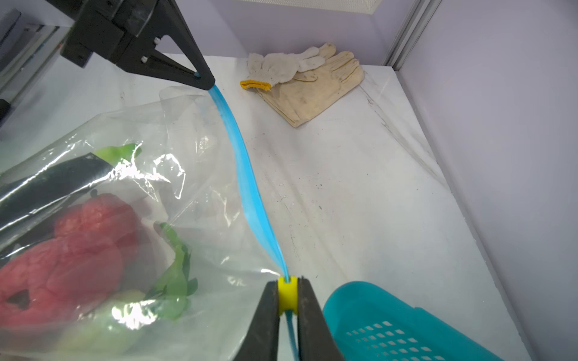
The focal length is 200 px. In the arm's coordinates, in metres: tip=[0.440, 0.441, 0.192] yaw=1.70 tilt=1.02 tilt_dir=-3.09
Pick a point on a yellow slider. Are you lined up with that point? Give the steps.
Yellow slider: pixel (287, 297)
Going straight down, the gripper lands at: (282, 290)
Offset right in the image ≈ 0.001 m
Offset up in the image ≈ -0.003 m
Image right, in the arm's axes = (cos(yaw), sin(yaw)) = (cos(1.70), sin(1.70)) = (-0.129, 0.992)
Image up, in the arm's axes = (-sin(yaw), cos(yaw)) = (-0.992, -0.129)
Move = offset right * image right + offset up * image up = 0.001 * (-0.129, 0.992) + (-0.003) * (-0.992, -0.129) = (0.003, 0.001) m
Goal = tip + move = (0.440, 0.441) + (0.003, 0.001) = (0.443, 0.442) m
Length of the move = sqrt(0.003^2 + 0.001^2) = 0.003 m
Lined up (within 0.02 m)? 0.003 < 0.02, so yes
